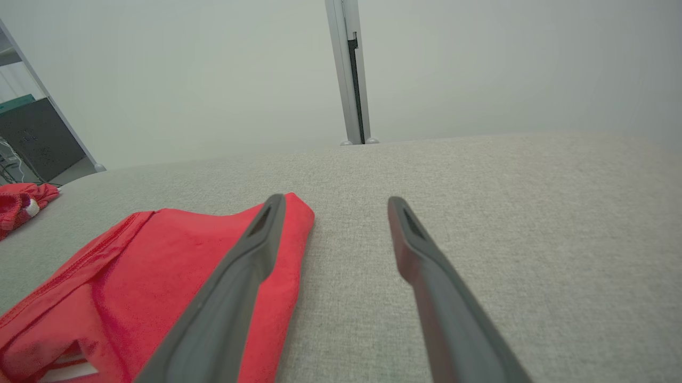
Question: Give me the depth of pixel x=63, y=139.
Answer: Around 171 centimetres.

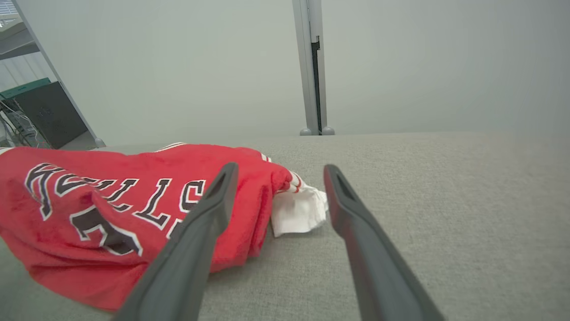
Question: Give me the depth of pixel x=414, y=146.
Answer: Around 32 centimetres.

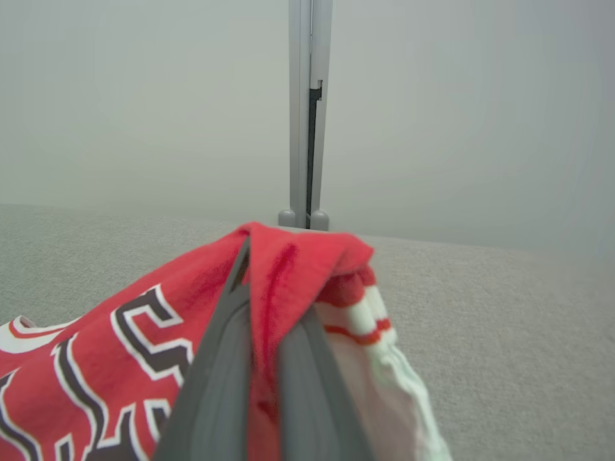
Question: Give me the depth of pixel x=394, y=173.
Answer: Around 61 centimetres.

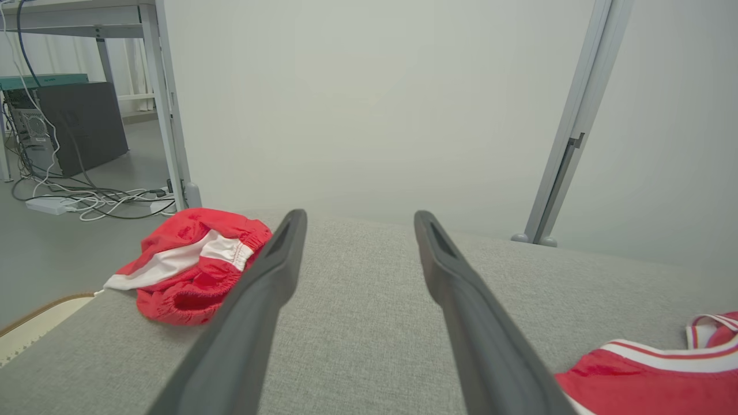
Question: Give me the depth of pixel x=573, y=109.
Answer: Around 59 centimetres.

